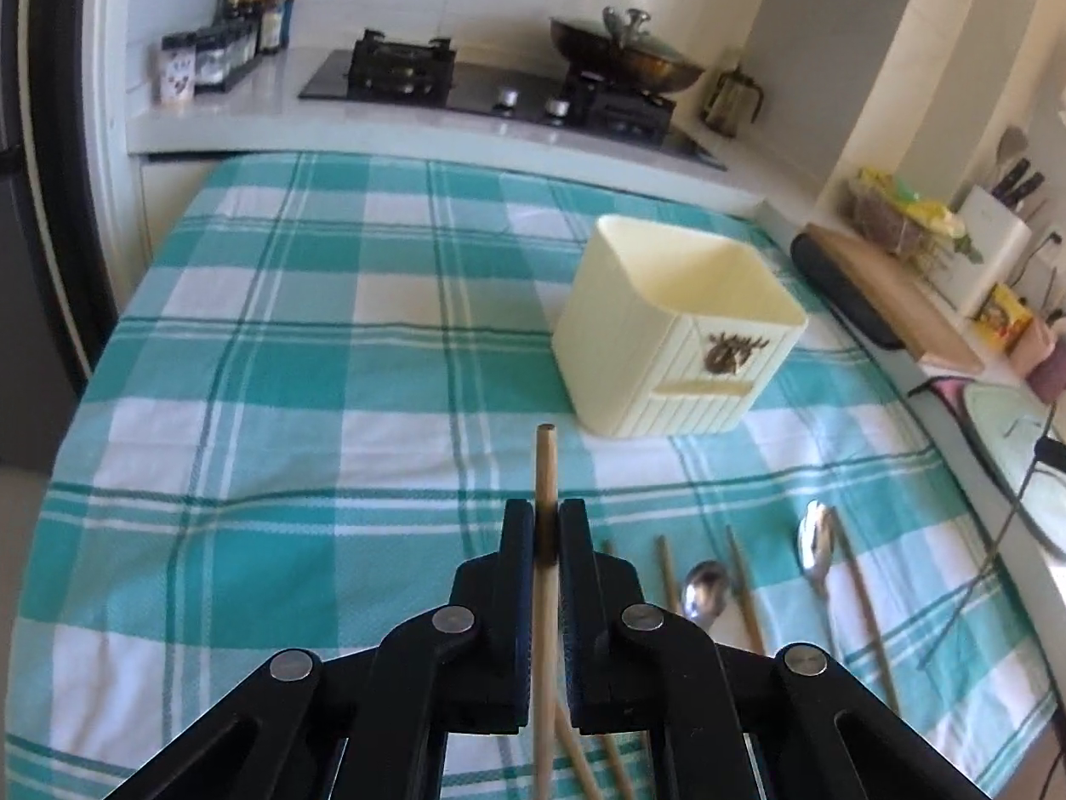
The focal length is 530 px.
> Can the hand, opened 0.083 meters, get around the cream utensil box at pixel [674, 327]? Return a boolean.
false
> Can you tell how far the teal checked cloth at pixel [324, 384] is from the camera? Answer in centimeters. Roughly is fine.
Roughly 36 centimeters.
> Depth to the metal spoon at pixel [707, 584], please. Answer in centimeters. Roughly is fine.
Depth: 30 centimeters.
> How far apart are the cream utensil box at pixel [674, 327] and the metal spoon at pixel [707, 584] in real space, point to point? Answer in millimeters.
Roughly 165 millimeters.
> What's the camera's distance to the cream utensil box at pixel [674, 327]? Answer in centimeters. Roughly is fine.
33 centimeters or so.
